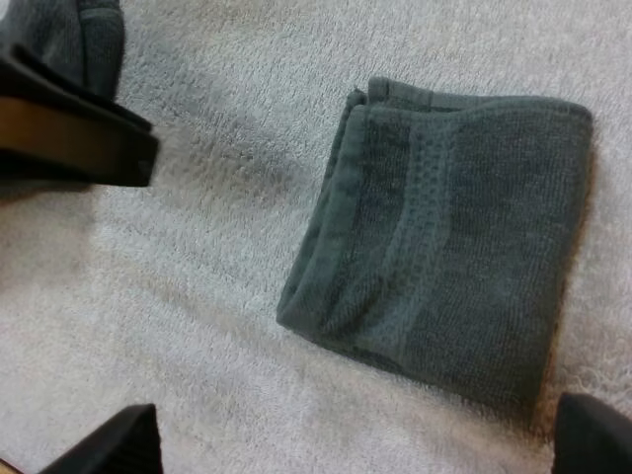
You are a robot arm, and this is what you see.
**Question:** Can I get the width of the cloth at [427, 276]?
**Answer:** Around 5.6 inches

